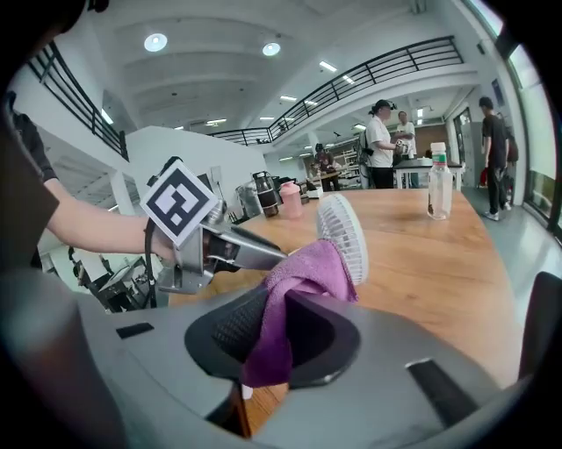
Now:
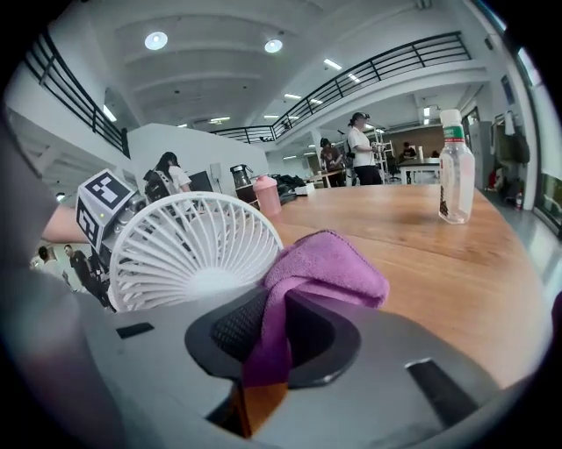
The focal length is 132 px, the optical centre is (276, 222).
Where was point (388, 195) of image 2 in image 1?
[386, 198]
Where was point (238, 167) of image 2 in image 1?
[260, 174]
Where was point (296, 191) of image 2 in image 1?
[308, 194]
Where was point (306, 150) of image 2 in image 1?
[303, 151]
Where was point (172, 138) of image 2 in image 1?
[170, 141]
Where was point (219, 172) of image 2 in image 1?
[219, 174]
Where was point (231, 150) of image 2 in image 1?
[230, 152]
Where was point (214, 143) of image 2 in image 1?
[213, 145]
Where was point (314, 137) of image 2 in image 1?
[311, 138]
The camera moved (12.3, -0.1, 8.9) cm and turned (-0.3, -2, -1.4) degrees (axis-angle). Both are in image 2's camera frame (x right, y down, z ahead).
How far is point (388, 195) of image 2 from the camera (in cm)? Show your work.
In image 1: (386, 198)
Lens distortion: too large to triangulate
Estimated depth: about 36.4 cm
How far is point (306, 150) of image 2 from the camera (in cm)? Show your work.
In image 1: (303, 151)
Lens distortion: too large to triangulate
Estimated depth: about 547.0 cm
